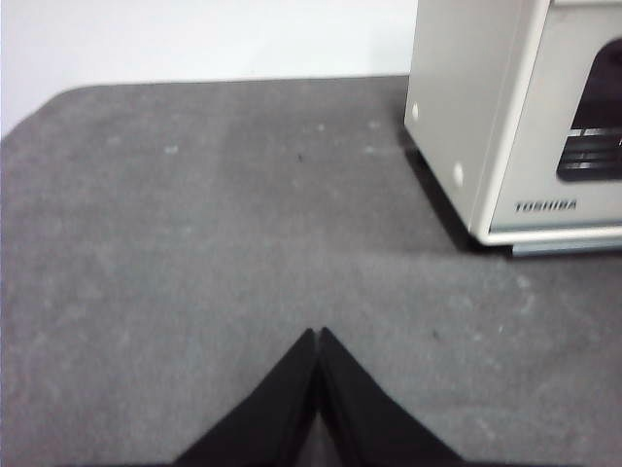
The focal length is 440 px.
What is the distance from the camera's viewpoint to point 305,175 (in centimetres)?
44.1

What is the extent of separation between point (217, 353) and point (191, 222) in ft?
0.48

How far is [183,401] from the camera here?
0.24 metres

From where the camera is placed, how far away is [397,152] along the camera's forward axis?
0.48 m

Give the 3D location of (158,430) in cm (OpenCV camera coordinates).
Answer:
(-8.0, 9.9, 22.3)

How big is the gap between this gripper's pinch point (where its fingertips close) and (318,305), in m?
0.17

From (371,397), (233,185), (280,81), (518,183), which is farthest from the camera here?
(280,81)

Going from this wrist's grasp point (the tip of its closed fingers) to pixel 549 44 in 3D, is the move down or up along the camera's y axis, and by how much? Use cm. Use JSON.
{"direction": "up", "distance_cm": 12.8}

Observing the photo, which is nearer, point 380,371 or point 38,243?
point 380,371

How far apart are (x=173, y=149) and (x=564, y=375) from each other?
0.42m

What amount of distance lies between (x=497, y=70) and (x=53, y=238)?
1.137 ft

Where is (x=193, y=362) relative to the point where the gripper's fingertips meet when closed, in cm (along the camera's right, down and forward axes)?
(-7.3, 4.5, 13.3)

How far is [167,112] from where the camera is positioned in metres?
0.59

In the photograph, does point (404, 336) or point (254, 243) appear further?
point (254, 243)

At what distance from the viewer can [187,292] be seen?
0.30 meters

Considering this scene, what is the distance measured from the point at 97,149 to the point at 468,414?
0.46 metres

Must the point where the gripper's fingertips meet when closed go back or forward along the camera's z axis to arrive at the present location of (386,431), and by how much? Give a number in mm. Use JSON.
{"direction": "back", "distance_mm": 52}

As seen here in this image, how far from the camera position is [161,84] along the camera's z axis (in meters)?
0.68

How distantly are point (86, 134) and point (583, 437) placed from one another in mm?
557

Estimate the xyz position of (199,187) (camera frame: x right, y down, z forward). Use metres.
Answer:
(-0.114, -0.045, 0.424)

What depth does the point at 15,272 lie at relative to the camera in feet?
1.06

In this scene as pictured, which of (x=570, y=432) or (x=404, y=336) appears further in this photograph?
(x=404, y=336)

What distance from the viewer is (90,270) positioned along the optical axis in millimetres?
325

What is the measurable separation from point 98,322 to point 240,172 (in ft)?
0.70

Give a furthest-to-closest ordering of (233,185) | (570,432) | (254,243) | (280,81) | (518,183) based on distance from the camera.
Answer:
1. (280,81)
2. (233,185)
3. (254,243)
4. (518,183)
5. (570,432)

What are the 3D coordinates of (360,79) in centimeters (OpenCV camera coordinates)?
(6.5, -24.2, 69.2)

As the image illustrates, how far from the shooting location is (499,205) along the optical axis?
293mm
